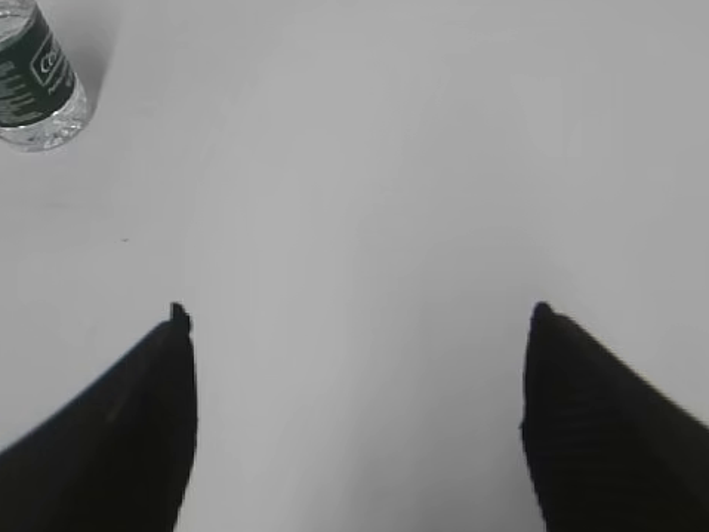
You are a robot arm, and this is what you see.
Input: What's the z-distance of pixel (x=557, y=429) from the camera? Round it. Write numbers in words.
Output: eleven centimetres
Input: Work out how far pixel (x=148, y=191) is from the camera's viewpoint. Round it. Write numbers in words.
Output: forty-four centimetres
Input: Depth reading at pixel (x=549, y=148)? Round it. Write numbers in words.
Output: forty-four centimetres
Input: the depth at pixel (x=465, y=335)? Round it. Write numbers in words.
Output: thirty-eight centimetres
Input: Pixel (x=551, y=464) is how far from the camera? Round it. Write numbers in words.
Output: eleven centimetres
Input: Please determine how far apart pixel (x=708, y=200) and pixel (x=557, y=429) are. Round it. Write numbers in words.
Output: thirty-six centimetres
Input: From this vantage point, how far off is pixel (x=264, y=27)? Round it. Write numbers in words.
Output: fifty-two centimetres
